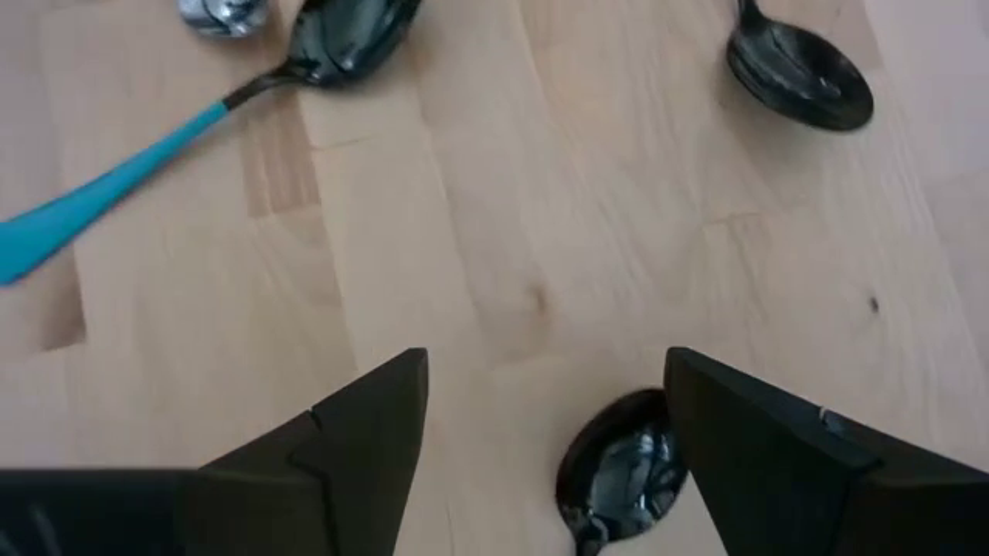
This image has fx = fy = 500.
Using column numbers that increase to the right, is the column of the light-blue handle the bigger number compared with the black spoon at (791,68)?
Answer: no
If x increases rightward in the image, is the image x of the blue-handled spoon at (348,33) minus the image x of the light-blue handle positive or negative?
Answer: positive
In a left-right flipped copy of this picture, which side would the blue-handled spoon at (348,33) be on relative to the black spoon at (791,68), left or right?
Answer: right
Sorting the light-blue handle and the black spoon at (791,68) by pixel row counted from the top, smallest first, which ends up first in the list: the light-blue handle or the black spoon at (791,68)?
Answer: the black spoon
